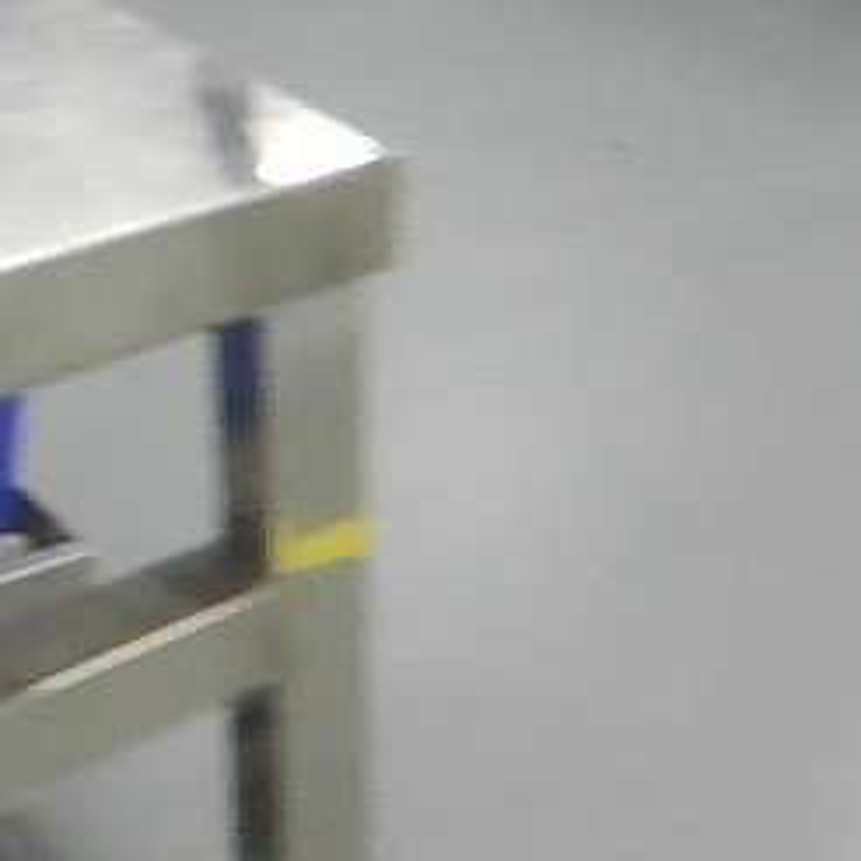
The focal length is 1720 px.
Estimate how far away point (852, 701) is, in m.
1.453
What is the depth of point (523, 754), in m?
1.392
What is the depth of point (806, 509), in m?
1.697
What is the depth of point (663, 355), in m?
1.974
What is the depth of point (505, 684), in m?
1.472
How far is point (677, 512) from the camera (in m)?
1.700
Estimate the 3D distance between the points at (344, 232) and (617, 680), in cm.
105.2
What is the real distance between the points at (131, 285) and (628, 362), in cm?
152.3
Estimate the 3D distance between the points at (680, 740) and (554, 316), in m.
0.811
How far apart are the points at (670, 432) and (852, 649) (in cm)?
39.1
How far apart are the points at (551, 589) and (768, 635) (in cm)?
20.6
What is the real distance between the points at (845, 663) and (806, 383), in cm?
50.0
